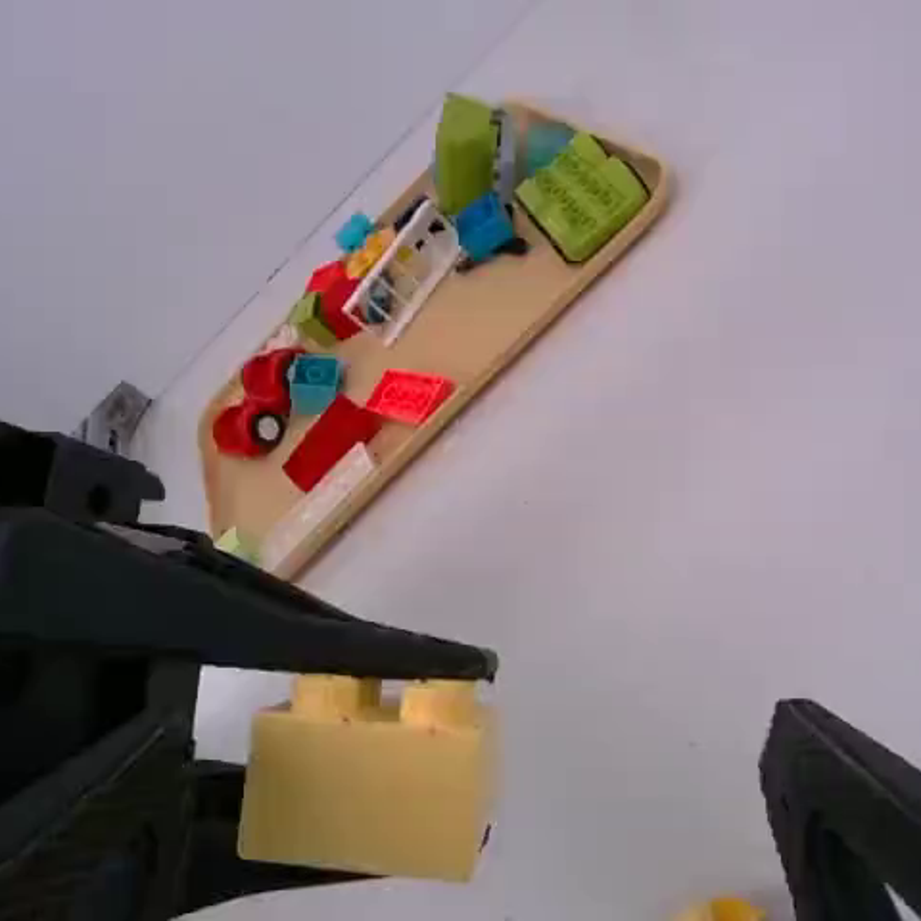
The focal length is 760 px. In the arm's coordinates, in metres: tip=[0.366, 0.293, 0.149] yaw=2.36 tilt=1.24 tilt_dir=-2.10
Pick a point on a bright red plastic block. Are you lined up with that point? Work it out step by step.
Bright red plastic block: at (407, 398)
Where the gripper would land if it went straight down: below the image
Gap right in the image ≈ -0.173 m
Gap up in the image ≈ 0.298 m
Image right, in the arm's axes = (cos(yaw), sin(yaw)) = (cos(2.36), sin(2.36)) = (-0.710, 0.704)
Image up, in the arm's axes = (-sin(yaw), cos(yaw)) = (-0.704, -0.710)
Move = gap right × image right + gap up × image up = -0.173 × (-0.710, 0.704) + 0.298 × (-0.704, -0.710) = (-0.087, -0.333) m
Target = tip + move = (0.366, 0.293) + (-0.087, -0.333) = (0.279, -0.040) m
Distance to move = √((-0.087)² + (-0.333)²) = 0.344 m
Lined up (within 0.02 m)? 0.344 ≥ 0.02, so no
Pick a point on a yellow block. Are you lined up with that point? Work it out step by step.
Yellow block: at (361, 781)
Where the gripper would land if it went straight down: below the image
Gap right in the image ≈ -0.021 m
Gap up in the image ≈ -0.001 m
Image right, in the arm's axes = (cos(yaw), sin(yaw)) = (cos(2.36), sin(2.36)) = (-0.710, 0.704)
Image up, in the arm's axes = (-sin(yaw), cos(yaw)) = (-0.704, -0.710)
Move = gap right × image right + gap up × image up = -0.021 × (-0.710, 0.704) + (-0.001) × (-0.704, -0.710) = (0.016, -0.014) m
Target = tip + move = (0.366, 0.293) + (0.016, -0.014) = (0.382, 0.279) m
Distance to move = √(0.016² + (-0.014)²) = 0.021 m
Lined up (within 0.02 m)? 0.021 ≥ 0.02, so no
